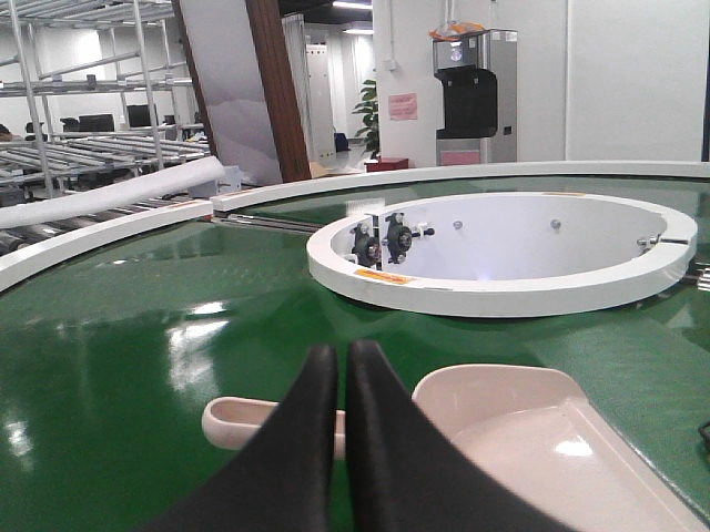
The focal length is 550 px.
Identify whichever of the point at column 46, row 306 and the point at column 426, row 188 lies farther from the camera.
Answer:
The point at column 426, row 188
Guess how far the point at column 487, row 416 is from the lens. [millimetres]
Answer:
426 mm
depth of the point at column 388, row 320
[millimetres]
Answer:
652 mm
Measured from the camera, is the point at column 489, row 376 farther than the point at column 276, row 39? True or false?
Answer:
False
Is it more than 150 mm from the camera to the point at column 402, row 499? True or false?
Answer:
False
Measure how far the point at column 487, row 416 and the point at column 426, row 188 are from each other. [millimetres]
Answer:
1188 mm
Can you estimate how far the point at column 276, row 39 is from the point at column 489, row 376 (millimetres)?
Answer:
1746 mm
